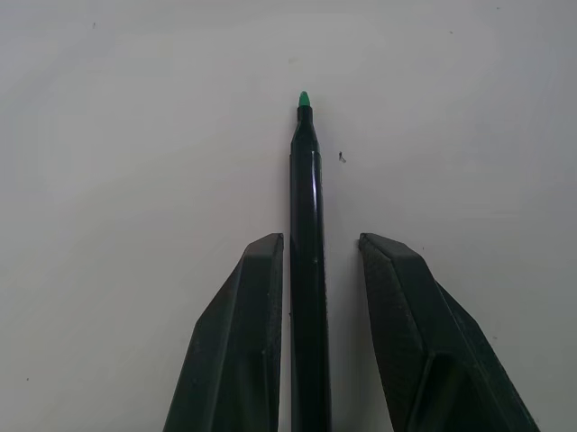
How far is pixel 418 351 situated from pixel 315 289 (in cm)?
3.5

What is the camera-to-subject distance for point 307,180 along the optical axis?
9.8cm

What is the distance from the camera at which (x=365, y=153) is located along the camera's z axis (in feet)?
0.362

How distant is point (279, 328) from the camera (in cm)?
7.8

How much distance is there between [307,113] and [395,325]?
0.069m

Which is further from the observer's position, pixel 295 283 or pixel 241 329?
pixel 295 283

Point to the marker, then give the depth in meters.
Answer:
(306,224), 0.095 meters

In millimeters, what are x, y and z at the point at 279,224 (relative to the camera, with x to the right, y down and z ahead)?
(-3, 2, 109)

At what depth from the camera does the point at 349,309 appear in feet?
0.325

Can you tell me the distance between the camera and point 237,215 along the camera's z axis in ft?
0.363

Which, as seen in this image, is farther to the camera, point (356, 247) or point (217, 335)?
point (356, 247)

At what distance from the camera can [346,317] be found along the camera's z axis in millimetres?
99

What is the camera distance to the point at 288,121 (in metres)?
0.116

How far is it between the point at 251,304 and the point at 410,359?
0.100ft

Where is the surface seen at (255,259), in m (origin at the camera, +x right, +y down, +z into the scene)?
(-0.007, 0.009, 0.076)

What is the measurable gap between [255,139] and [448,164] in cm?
6.0

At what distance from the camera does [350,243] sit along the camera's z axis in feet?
0.343

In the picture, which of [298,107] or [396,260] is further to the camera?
[298,107]
